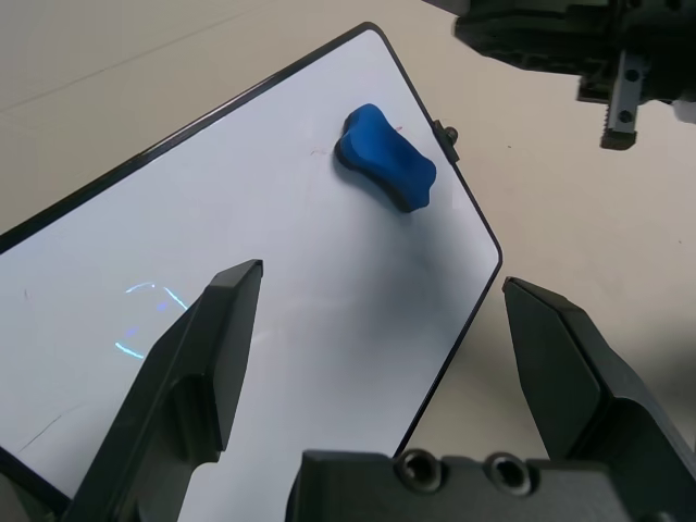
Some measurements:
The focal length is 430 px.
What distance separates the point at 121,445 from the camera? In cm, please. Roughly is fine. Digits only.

6

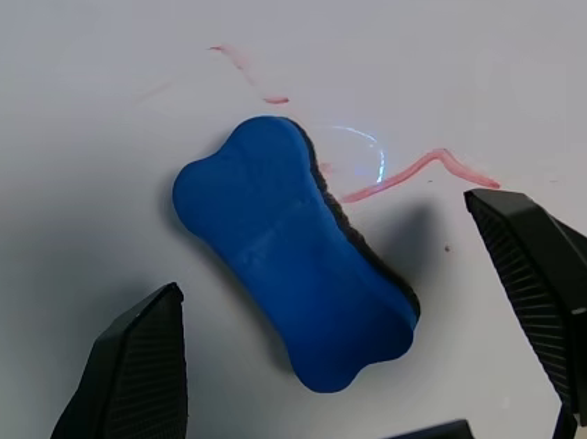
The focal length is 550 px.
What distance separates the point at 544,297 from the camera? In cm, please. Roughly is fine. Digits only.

9

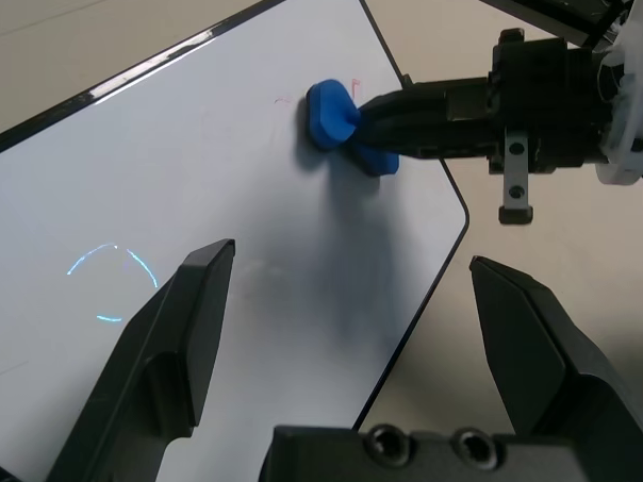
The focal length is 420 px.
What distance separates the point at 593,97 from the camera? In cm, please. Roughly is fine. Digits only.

19

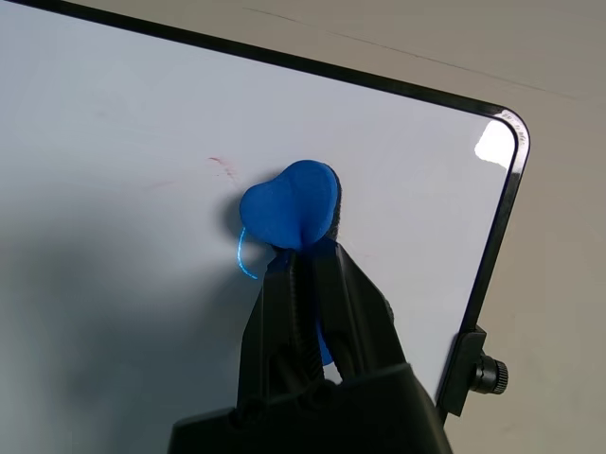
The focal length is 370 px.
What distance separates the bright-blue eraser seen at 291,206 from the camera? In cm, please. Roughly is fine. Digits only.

13

